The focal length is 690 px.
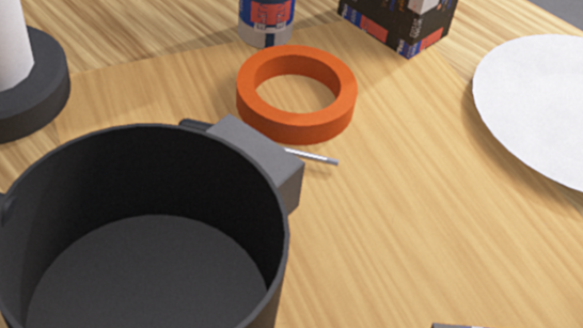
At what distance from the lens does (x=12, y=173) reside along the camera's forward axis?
20.99 inches

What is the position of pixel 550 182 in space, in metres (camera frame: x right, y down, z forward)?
(0.211, 0.014, 0.577)

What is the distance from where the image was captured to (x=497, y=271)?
513 millimetres

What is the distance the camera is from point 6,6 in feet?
1.649

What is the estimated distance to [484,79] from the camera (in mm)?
636

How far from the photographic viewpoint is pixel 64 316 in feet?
1.485

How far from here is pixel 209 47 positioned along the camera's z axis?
65.6 centimetres

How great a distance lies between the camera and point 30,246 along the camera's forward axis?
1.451ft

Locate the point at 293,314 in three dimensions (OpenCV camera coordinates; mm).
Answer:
(1, 101, 474)

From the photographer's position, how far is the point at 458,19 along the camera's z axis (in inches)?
28.41

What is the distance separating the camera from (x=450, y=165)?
0.580 meters
